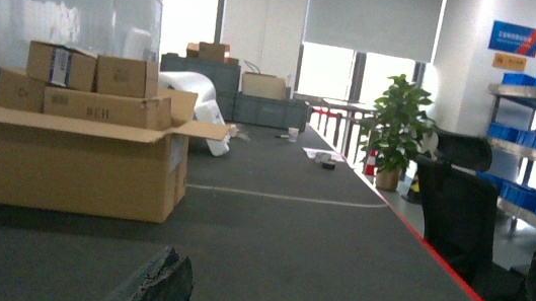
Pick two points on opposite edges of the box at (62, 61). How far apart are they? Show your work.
Real span ≈ 9.8 cm
Endpoints: (57, 85), (66, 47)
Span in pixels = √((66 − 57)² + (85 − 47)²) = 39 px
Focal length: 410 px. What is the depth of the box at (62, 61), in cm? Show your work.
Depth = focal length × real span ÷ span in pixels = 410 × 9.8 ÷ 39 = 103.0 cm
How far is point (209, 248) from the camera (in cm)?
98.3
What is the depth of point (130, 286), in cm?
8.0
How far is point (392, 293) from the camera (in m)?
0.915
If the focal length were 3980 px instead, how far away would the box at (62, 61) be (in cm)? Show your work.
Depth = focal length × real span ÷ span in pixels = 3980 × 9.8 ÷ 39 = 1000.1 cm
